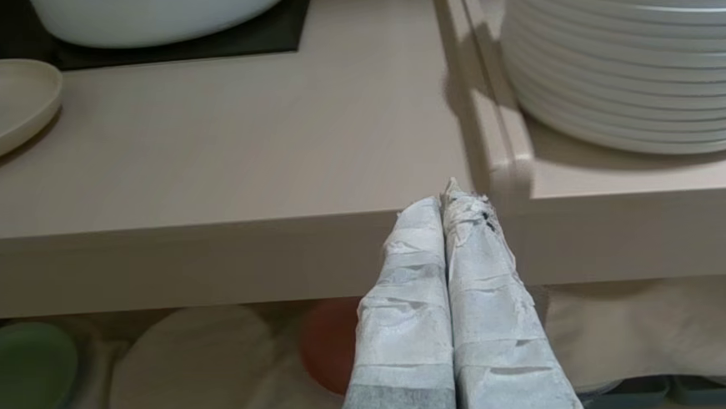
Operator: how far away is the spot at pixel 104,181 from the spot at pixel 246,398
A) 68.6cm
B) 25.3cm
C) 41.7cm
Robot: C)
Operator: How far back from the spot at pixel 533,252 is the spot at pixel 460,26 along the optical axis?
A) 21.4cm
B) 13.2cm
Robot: B)
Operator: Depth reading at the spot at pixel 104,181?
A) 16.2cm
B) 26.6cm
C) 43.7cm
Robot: C)
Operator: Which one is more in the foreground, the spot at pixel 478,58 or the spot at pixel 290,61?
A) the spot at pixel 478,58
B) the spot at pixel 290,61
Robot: A)
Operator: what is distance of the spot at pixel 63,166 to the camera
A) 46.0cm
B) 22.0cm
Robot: A)
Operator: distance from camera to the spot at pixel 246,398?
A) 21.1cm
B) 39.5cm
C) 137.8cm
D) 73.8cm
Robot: D)
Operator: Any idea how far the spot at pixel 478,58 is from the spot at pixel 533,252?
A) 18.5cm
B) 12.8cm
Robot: A)
